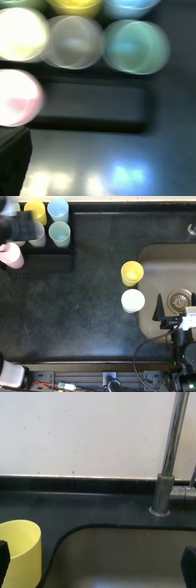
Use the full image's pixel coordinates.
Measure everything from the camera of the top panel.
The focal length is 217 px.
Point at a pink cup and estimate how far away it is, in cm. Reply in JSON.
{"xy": [7, 97], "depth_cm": 28.7}
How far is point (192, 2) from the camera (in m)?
0.405
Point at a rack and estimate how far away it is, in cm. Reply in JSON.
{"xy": [96, 106], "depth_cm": 37.9}
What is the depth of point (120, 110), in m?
0.381
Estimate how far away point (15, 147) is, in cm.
8.2
